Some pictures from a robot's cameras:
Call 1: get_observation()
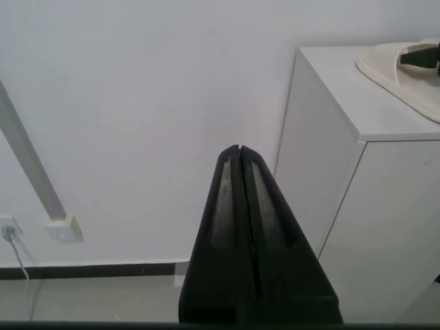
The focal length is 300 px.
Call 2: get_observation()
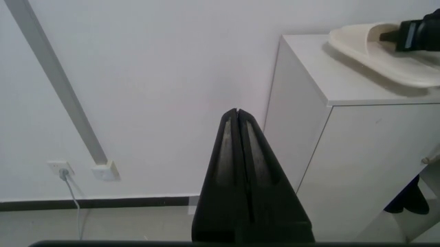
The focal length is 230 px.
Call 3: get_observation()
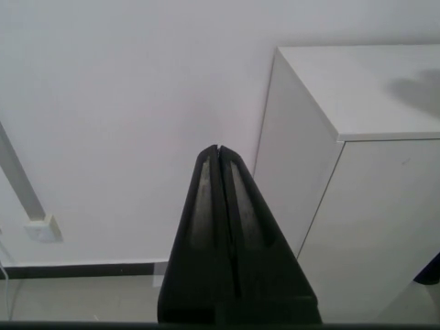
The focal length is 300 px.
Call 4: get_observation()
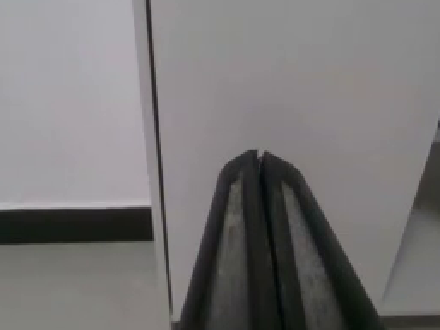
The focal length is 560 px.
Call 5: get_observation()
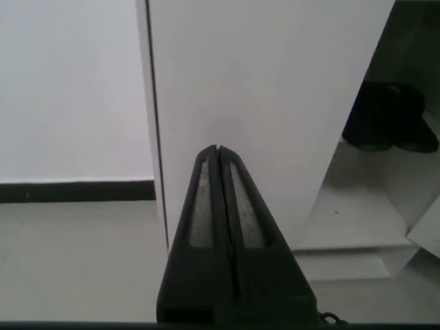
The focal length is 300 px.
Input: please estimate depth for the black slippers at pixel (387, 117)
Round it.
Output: ~23 in
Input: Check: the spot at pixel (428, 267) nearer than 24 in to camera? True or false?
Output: False
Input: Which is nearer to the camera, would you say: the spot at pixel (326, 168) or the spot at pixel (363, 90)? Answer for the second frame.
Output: The spot at pixel (363, 90)
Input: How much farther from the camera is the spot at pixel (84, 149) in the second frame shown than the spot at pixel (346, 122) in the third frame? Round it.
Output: 17 in
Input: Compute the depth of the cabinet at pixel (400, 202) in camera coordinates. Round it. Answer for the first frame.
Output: ~18 in
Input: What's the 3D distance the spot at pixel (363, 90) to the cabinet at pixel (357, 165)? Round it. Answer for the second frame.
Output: ~7 in
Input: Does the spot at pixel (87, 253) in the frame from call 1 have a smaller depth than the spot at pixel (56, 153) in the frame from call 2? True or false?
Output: False
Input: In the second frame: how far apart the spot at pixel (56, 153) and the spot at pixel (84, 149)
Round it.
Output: ~4 in
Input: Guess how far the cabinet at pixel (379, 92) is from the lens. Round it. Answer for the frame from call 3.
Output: ~19 in
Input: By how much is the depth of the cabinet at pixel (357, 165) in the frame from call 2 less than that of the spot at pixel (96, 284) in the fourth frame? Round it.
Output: 18 in
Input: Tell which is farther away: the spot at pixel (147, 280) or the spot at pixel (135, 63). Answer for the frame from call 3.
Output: The spot at pixel (147, 280)
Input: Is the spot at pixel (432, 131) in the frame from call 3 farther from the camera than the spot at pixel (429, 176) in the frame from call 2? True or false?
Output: False
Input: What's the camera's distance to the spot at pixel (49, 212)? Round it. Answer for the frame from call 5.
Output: ~33 in
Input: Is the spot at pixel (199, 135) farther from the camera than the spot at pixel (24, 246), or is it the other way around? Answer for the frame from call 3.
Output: The spot at pixel (24, 246)
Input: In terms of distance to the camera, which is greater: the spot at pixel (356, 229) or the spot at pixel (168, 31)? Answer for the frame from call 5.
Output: The spot at pixel (356, 229)
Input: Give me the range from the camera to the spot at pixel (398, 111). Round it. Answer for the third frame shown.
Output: ~17 in
